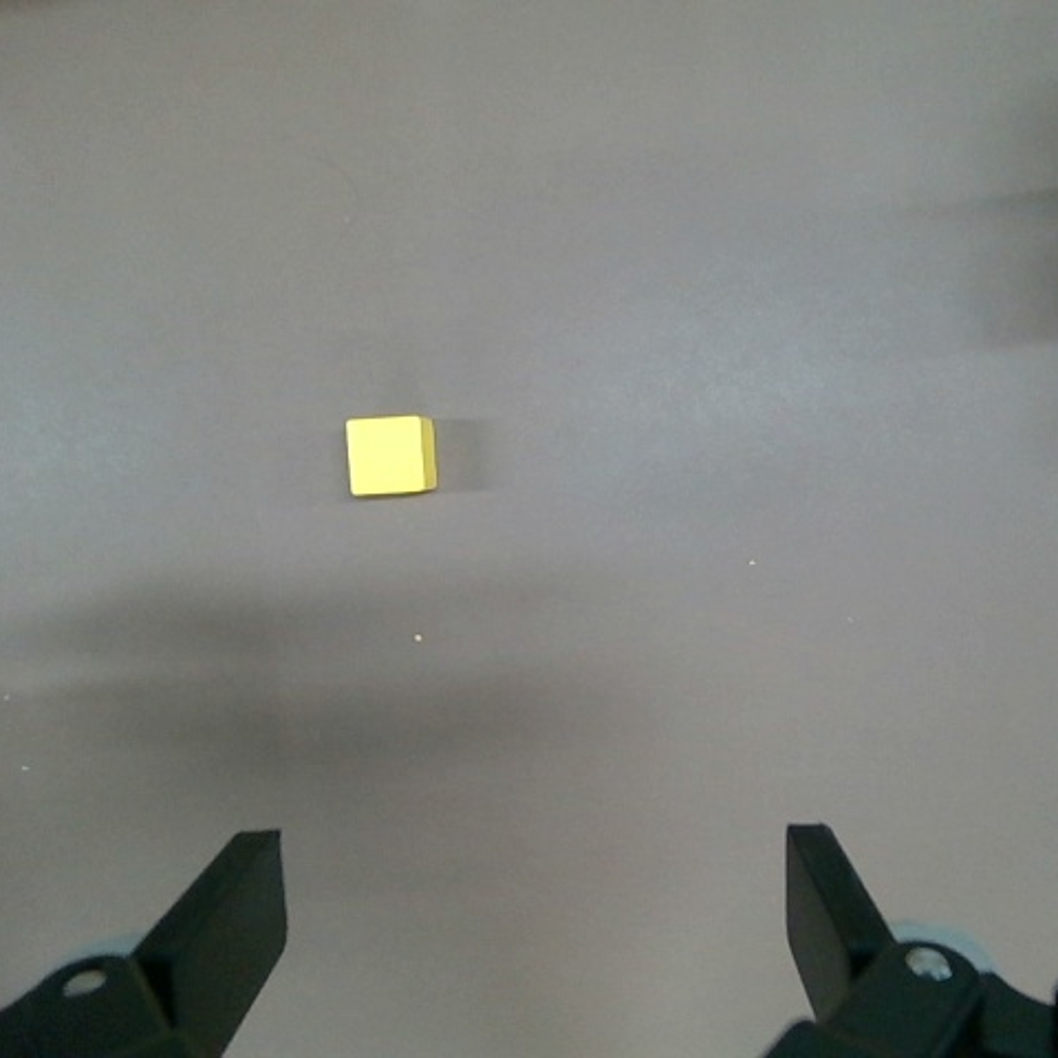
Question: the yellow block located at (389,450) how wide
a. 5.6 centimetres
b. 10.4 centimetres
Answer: a.

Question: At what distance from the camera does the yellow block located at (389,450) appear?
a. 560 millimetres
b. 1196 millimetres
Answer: a.

